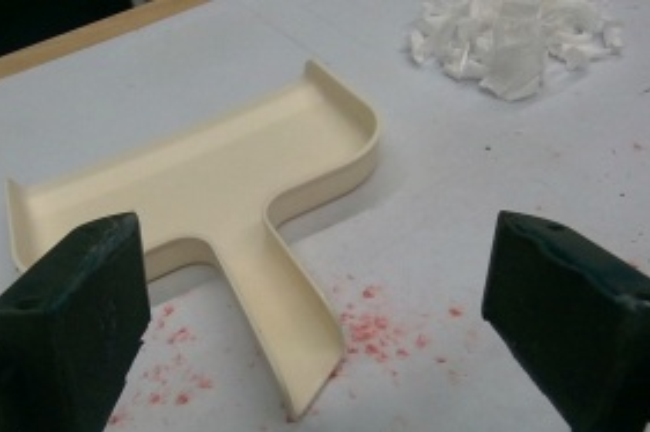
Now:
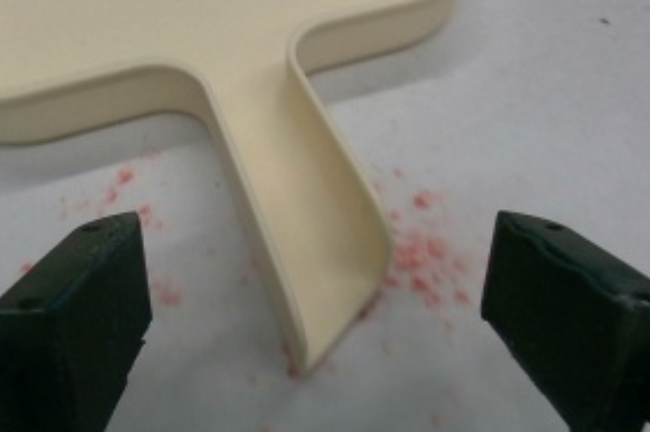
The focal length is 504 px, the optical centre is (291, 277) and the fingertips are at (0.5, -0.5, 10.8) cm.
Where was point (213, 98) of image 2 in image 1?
[216, 251]
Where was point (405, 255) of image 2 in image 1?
[360, 330]
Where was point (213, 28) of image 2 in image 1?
[215, 206]
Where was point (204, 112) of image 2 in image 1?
[214, 260]
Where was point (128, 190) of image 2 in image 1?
[171, 319]
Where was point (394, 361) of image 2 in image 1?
[359, 403]
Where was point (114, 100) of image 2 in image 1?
[156, 263]
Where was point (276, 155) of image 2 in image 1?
[265, 280]
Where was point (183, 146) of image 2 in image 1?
[204, 284]
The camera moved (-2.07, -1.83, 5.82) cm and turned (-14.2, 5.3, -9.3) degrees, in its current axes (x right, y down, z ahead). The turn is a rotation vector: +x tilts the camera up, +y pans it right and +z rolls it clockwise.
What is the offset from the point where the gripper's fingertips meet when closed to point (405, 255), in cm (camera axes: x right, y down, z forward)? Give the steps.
In image 1: (360, 330)
Lens distortion: small
With the camera's turn undone = (360, 330) rotated by (14.2, -5.3, 9.3) degrees = (314, 212)
Shift in x = 314 - 405 = -91 px
Pixels from centre = 314 - 291 = 23 px
Depth = (focal length * move right - pixels from centre * move ahead) / shift = (504 * (-2.07) - 23 * 5.82) / (-91) = (-1043.28 - 133.86) / (-91) = -1177.14 / (-91) = 12.9 cm
Right of the camera = (x - centre x) * depth / focal length = (405 - 291) * 12.9 / 504 = 2.9 cm
Down from the camera = (y - centre y) * depth / focal length = (255 - 277) * 12.9 / 504 = -0.6 cm
Offset = (right, down, depth) - fingertips = (2.9, -0.6, 12.9) - (0.5, -0.5, 10.8) = (2.4, -0.1, 2.1) cm
Is that point where the fingertips would close? no
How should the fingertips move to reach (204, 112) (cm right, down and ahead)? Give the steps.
In image 1: (214, 260)
Lens distortion: small
With the camera's turn undone = (214, 260) rotated by (14.2, -5.3, 9.3) degrees = (176, 113)
Shift in x = 176 - 204 = -28 px
Pixels from centre = 176 - 291 = -115 px
Depth = (focal length * move right - pixels from centre * move ahead) / shift = (504 * (-2.07) - (-115) * 5.82) / (-28) = (-1043.28 - (-669.3)) / (-28) = -373.98 / (-28) = 13.4 cm
Right of the camera = (x - centre x) * depth / focal length = (204 - 291) * 13.4 / 504 = -2.3 cm
Down from the camera = (y - centre y) * depth / focal length = (112 - 277) * 13.4 / 504 = -4.4 cm
Offset = (right, down, depth) - fingertips = (-2.3, -4.4, 13.4) - (0.5, -0.5, 10.8) = (-2.8, -3.9, 2.6) cm
Is that point where the fingertips would close? no
